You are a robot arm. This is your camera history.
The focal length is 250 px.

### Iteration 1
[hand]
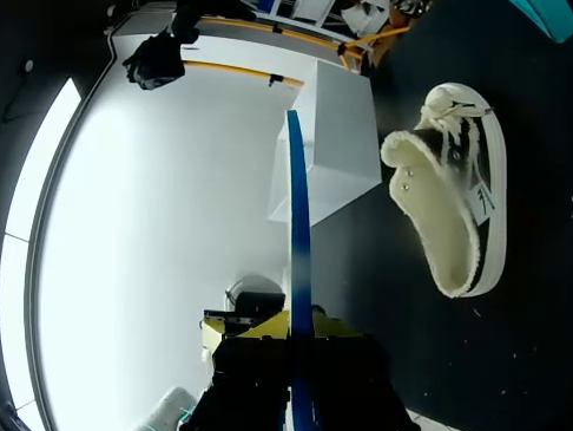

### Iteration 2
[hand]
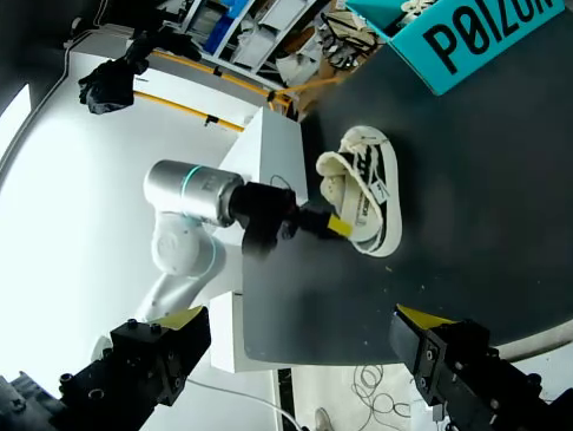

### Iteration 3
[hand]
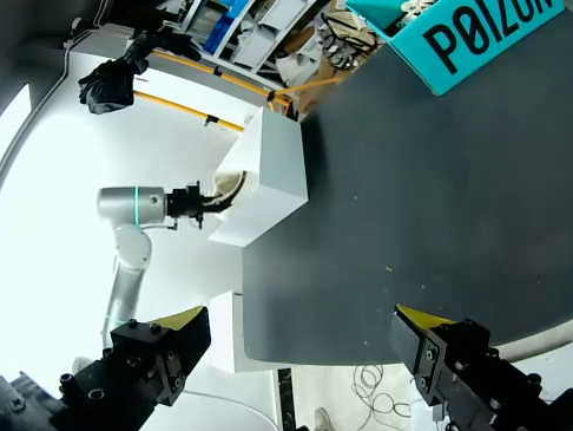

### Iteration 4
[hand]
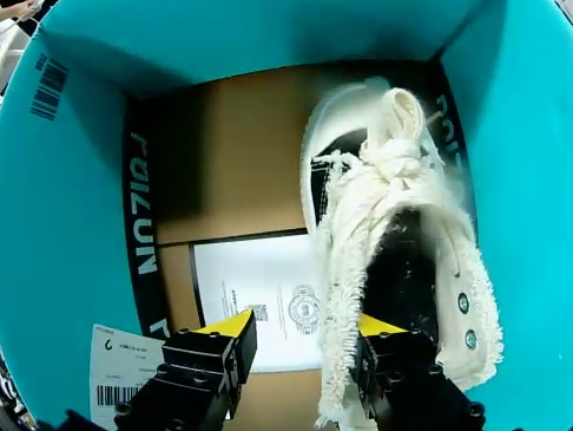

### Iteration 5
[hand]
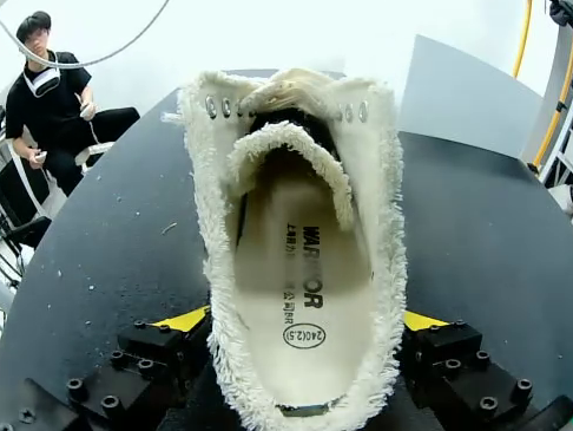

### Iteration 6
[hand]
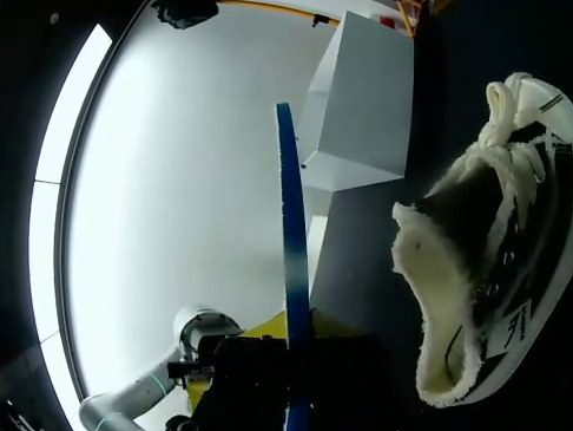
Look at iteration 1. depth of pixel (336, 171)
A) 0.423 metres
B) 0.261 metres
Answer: A) 0.423 metres
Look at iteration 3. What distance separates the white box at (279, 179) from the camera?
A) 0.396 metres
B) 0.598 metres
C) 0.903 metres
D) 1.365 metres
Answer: B) 0.598 metres
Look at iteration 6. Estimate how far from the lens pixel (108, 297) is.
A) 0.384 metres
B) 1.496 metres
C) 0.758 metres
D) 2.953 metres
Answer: B) 1.496 metres
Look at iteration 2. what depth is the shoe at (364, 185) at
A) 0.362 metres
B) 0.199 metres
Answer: A) 0.362 metres
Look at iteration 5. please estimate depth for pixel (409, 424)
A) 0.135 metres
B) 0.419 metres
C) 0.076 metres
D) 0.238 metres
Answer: C) 0.076 metres
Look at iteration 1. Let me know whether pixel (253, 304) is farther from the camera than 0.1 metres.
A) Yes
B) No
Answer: A) Yes
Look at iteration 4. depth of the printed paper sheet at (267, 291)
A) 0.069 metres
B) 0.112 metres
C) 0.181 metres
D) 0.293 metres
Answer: C) 0.181 metres
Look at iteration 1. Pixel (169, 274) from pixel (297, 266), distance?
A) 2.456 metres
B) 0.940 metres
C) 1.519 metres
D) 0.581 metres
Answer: C) 1.519 metres
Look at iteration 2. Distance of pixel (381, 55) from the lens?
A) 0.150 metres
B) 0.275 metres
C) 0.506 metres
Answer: C) 0.506 metres
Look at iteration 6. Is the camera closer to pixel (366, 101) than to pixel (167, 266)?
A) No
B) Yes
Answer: B) Yes
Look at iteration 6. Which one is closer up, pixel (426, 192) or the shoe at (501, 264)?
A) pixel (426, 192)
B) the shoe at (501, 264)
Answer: B) the shoe at (501, 264)
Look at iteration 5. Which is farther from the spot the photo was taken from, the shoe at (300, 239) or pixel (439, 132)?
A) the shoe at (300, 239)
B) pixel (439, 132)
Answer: B) pixel (439, 132)
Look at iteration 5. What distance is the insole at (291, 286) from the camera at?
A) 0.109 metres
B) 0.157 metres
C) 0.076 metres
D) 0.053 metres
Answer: A) 0.109 metres
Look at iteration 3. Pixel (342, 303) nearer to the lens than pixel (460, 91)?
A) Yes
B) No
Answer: B) No
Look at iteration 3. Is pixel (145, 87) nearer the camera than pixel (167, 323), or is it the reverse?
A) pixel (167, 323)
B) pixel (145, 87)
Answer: A) pixel (167, 323)
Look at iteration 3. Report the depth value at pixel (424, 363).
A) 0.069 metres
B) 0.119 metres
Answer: A) 0.069 metres
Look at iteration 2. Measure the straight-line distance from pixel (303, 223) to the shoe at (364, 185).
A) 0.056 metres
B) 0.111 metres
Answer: B) 0.111 metres
